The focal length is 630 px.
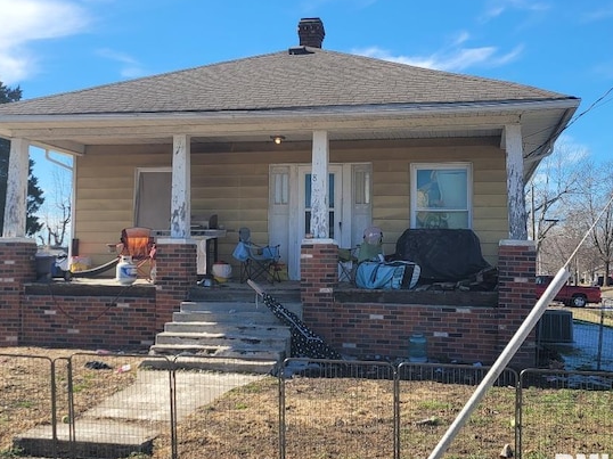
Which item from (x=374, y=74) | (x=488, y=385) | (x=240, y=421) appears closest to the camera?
(x=488, y=385)

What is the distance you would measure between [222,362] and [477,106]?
15.9 feet

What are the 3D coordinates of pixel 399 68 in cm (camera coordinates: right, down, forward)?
(166, -288, 1128)

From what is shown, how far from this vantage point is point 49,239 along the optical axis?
67.0 meters

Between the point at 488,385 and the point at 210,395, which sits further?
the point at 210,395

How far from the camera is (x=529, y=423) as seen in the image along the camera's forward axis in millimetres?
5728

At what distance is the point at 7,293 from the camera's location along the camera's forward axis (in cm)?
1006

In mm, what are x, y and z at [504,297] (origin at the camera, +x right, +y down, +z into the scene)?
(2722, 940, 8740)

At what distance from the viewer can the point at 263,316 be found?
9.06 metres

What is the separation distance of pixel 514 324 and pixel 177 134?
18.9 ft

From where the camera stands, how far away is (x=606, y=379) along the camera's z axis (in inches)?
315

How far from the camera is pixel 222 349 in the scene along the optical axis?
8421 mm

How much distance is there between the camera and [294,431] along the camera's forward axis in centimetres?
544

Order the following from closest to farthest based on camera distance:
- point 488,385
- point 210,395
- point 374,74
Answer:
point 488,385 < point 210,395 < point 374,74

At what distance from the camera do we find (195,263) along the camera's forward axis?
9.84 meters

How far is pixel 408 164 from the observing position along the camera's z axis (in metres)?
11.2

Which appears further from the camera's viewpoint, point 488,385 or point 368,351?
point 368,351

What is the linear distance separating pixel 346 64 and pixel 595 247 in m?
66.6

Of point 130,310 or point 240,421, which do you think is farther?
point 130,310

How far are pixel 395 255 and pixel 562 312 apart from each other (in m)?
3.13

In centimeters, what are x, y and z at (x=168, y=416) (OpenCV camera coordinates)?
(-134, 181, 615)

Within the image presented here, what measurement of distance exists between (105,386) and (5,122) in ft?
16.1

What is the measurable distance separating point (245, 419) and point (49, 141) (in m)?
7.43
